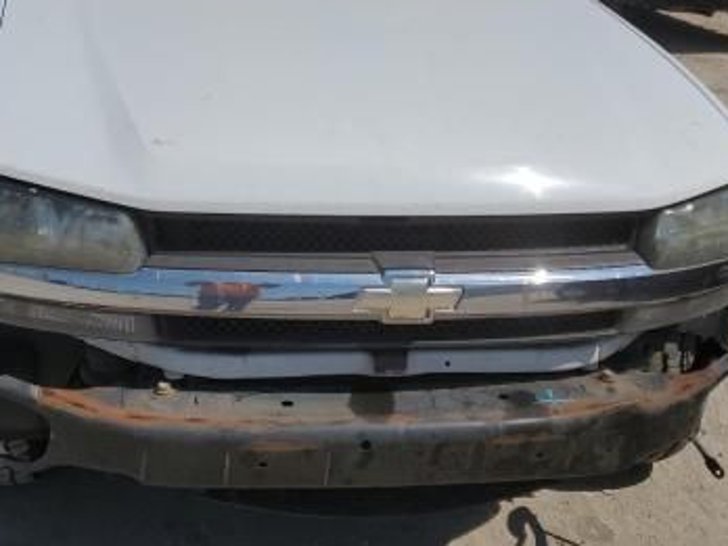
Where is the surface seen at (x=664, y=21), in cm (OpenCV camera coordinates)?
(299, -252, 1043)

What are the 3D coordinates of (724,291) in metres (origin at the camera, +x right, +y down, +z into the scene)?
(0.80, 0.04, 2.41)

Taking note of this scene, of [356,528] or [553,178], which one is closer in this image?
[553,178]

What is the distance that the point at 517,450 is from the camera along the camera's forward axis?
2.19 meters

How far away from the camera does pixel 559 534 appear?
290 centimetres

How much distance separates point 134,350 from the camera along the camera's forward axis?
208cm

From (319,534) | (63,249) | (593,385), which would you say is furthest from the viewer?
(319,534)

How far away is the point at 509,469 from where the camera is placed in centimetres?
222

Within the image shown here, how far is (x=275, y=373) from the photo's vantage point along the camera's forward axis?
2144 millimetres

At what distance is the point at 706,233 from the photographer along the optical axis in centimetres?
232

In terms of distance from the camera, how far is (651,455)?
2.37m

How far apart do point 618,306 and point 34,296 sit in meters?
1.22

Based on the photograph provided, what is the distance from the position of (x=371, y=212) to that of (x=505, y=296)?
33 cm

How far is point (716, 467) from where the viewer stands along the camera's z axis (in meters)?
2.58

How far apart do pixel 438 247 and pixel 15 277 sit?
0.86 meters

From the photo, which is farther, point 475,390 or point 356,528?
point 356,528

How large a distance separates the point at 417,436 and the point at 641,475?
690 mm

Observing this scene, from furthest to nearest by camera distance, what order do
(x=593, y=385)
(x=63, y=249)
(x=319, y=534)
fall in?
(x=319, y=534)
(x=593, y=385)
(x=63, y=249)

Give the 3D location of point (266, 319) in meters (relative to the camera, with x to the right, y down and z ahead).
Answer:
(-0.20, 0.09, 2.04)

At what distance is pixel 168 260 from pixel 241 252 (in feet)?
0.49

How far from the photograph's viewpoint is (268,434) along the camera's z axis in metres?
2.03

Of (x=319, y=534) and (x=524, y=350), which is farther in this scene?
(x=319, y=534)

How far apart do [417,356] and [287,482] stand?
38cm
